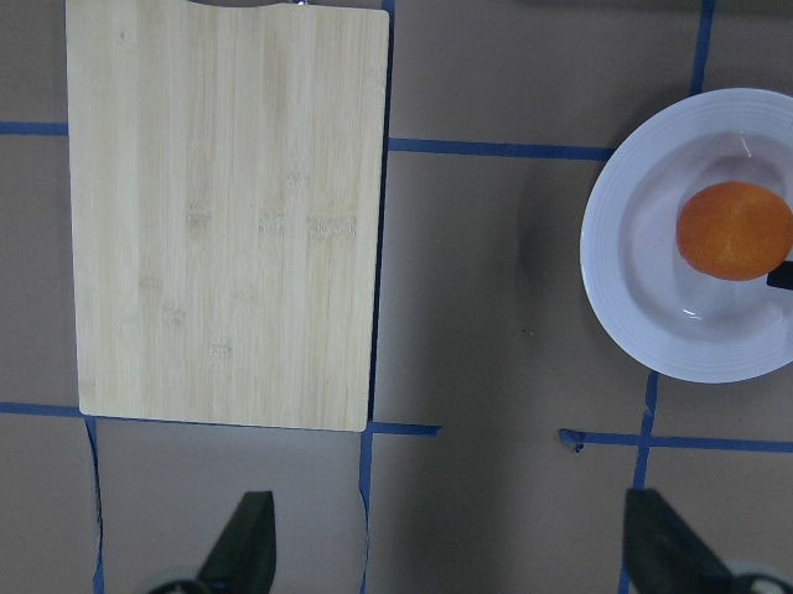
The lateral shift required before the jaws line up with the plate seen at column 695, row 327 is 22cm to the right.
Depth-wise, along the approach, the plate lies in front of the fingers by 31cm.
